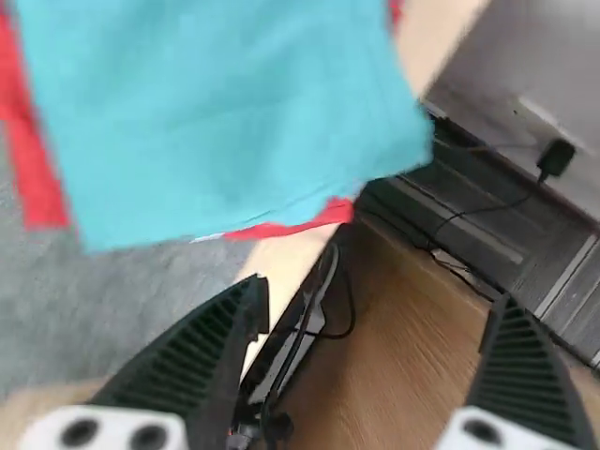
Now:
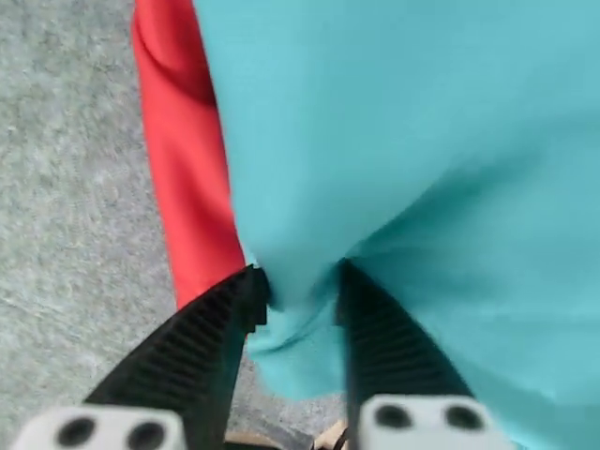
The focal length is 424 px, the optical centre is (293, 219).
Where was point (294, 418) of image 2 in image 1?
hidden
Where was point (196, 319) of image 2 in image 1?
on the gripper
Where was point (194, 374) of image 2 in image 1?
on the gripper
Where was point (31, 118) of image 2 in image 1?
out of view
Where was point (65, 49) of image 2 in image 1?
out of view
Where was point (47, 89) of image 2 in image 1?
out of view
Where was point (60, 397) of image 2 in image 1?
out of view
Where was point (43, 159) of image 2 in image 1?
out of view
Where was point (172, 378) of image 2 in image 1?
on the gripper
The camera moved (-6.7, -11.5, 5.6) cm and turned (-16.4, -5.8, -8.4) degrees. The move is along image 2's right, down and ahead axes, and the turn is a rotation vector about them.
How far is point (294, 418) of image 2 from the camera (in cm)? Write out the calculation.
In image 1: hidden, so can't triangulate
Estimated depth: about 23.0 cm
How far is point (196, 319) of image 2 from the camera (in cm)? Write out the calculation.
In image 1: it moves with the camera, so can't triangulate
Estimated depth: about 10.5 cm
